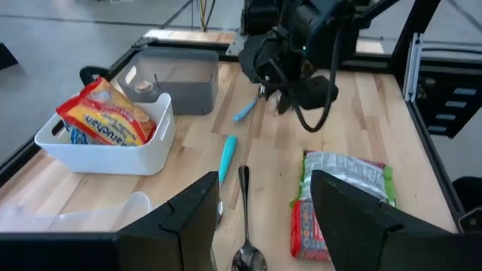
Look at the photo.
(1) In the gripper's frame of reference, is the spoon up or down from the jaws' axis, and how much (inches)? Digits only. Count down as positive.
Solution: +8.1
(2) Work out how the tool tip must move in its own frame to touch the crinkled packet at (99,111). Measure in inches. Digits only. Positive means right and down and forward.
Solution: -9.6, +1.5, +11.3
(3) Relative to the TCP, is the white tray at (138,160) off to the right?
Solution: No.
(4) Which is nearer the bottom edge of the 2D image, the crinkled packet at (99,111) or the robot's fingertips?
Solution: The robot's fingertips.
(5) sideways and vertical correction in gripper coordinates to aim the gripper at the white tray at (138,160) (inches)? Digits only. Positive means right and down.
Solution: -7.0, +4.4
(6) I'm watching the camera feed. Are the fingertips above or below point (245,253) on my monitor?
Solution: Above.
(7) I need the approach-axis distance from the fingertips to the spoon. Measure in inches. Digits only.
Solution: 5.9
